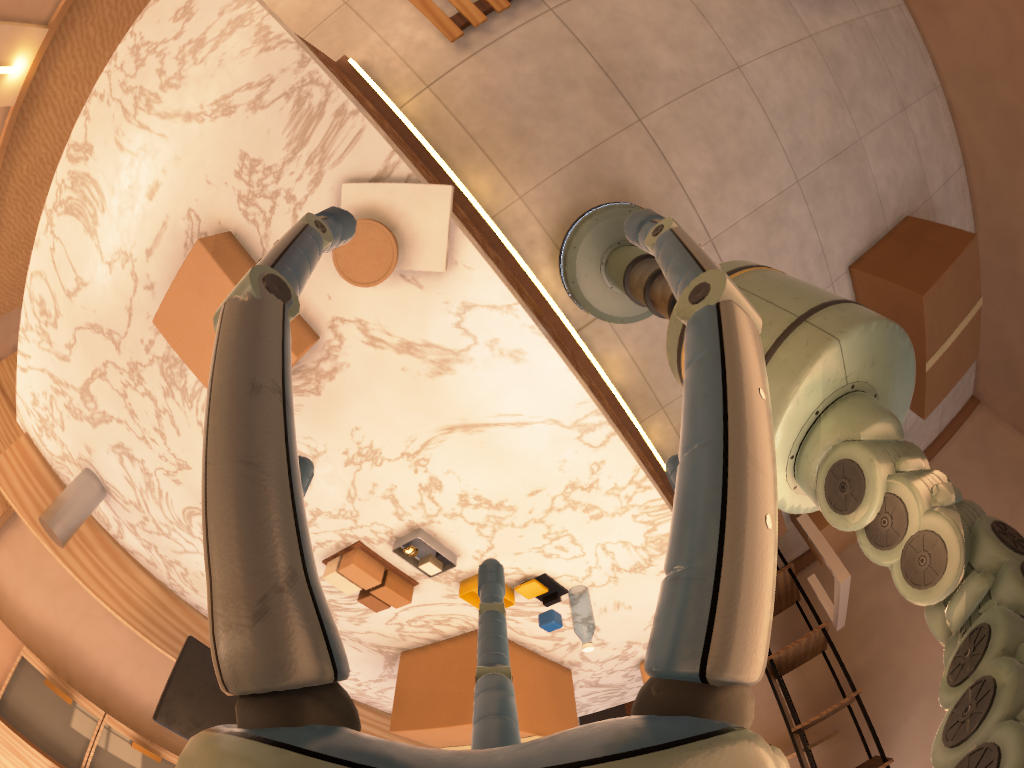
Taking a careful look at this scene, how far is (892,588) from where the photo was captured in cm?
177.7

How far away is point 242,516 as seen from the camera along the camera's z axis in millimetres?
37

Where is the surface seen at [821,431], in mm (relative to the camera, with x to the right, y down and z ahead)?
(341, 52, 340)

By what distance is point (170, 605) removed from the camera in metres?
1.087

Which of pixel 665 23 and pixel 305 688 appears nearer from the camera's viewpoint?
pixel 305 688

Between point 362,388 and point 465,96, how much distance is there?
4.038ft

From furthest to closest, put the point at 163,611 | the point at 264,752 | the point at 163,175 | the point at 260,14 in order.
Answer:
the point at 163,611
the point at 163,175
the point at 260,14
the point at 264,752

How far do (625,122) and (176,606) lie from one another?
2.831m

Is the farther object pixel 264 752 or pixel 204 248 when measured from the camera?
pixel 204 248

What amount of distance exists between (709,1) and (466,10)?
1.069 m

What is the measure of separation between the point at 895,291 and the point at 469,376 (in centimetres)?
204.4

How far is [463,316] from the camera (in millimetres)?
660

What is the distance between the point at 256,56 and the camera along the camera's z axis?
417mm

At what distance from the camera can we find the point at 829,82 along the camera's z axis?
1.086m

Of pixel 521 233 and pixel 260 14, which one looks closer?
pixel 260 14

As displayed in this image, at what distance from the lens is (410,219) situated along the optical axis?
560 millimetres

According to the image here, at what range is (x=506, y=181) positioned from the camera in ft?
4.574

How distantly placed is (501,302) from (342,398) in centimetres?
36.2

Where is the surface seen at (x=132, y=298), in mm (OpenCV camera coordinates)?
(-873, -197, 593)

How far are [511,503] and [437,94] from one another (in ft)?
4.789

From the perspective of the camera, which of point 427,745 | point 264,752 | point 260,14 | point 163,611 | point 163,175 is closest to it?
point 264,752

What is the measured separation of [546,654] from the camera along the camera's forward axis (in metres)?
1.226

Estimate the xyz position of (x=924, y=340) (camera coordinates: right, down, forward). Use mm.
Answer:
(1990, -210, 1146)
